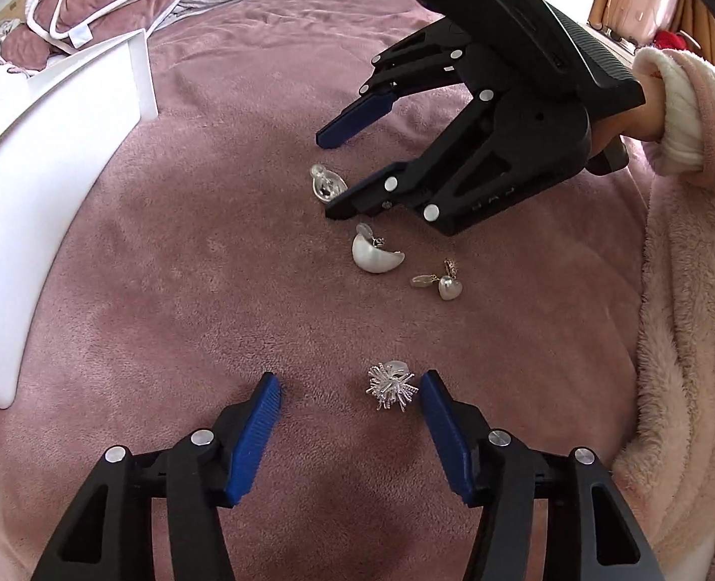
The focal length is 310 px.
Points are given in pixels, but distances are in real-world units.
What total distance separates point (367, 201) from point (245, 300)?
0.243 feet

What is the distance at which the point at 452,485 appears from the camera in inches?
2.74

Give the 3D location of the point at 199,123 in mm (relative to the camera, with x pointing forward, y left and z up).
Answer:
(204, 129, 140)

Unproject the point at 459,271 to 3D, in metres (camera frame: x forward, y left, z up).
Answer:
(0.147, -0.050, 0.009)

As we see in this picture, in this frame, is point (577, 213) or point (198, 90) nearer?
point (577, 213)

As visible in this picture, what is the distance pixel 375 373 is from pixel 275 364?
40mm

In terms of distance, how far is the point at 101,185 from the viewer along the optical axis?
163 millimetres

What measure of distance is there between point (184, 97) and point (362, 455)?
13.48 inches

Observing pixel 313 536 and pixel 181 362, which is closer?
pixel 313 536

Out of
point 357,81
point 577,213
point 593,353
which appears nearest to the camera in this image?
point 593,353

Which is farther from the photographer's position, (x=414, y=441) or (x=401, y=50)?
(x=401, y=50)

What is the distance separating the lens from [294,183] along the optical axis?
16.9 centimetres

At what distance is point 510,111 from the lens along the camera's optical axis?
3.74 inches

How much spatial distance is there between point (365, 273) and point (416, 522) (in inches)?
4.36

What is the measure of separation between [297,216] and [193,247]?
0.057m

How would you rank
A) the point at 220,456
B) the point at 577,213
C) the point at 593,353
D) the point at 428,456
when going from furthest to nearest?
the point at 577,213 → the point at 593,353 → the point at 428,456 → the point at 220,456

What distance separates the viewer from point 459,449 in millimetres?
72

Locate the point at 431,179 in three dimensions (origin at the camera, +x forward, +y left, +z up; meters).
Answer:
(0.125, -0.032, 0.048)

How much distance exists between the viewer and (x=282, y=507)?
0.088 m

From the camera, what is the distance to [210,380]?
0.360 feet

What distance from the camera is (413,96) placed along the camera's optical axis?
21.5 cm

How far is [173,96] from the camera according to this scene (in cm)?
24.0

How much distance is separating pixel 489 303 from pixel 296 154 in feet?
0.473
